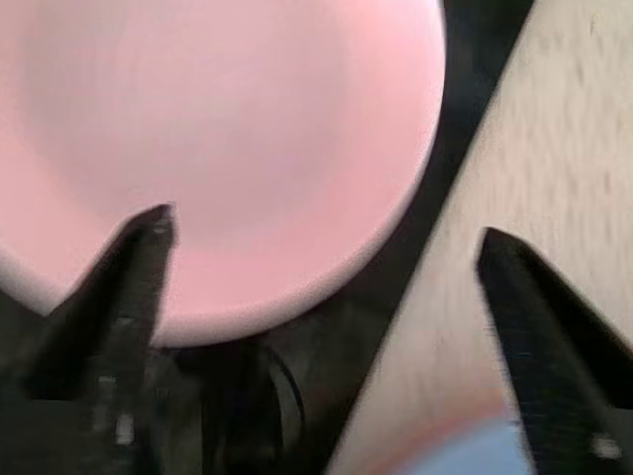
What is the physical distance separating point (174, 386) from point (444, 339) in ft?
0.307

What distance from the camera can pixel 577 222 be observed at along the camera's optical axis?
215 millimetres

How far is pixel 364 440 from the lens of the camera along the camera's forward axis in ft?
0.668

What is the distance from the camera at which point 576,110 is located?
0.210 metres

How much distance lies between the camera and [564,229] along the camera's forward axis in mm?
214

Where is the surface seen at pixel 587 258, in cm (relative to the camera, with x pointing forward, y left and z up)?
(21.6, -9.5, -0.7)

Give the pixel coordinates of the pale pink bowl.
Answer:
(159, 102)

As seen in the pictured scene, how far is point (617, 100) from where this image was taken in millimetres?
213

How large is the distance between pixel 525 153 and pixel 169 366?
0.455ft

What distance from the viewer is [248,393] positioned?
193 mm

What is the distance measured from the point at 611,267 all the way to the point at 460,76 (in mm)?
88

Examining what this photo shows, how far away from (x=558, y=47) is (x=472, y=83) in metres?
0.034

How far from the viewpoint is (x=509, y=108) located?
0.670 feet

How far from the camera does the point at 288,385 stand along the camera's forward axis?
0.645 ft

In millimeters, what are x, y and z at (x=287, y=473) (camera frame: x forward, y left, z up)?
(198, 10, -80)
